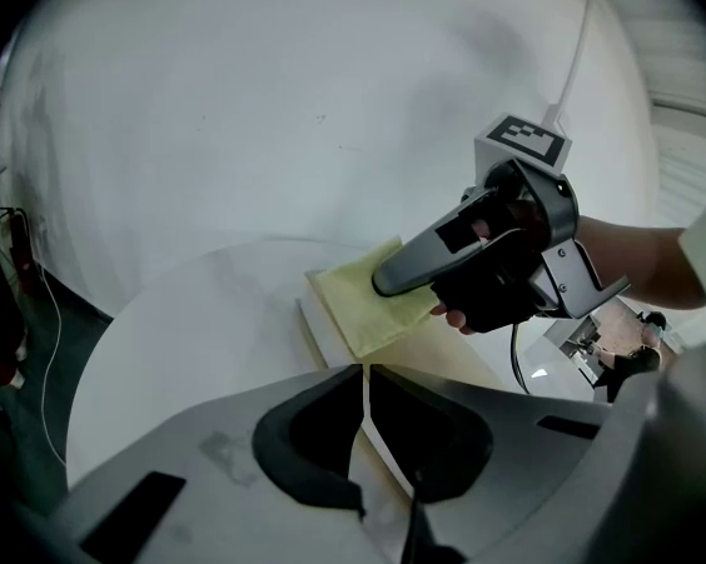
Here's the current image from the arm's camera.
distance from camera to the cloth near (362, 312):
141 mm
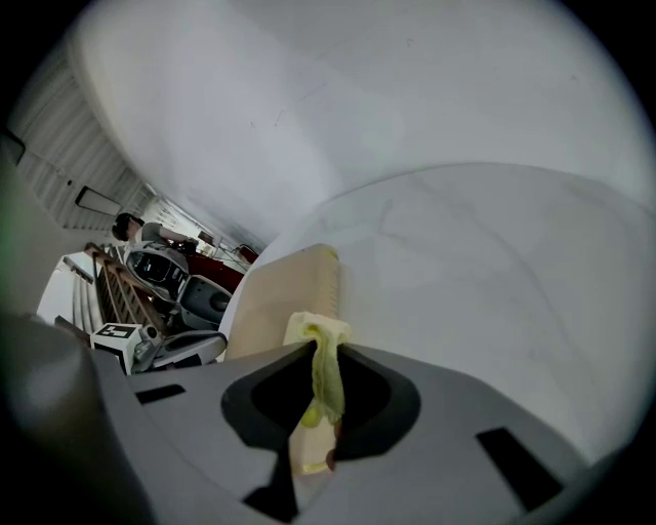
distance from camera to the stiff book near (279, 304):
164 mm
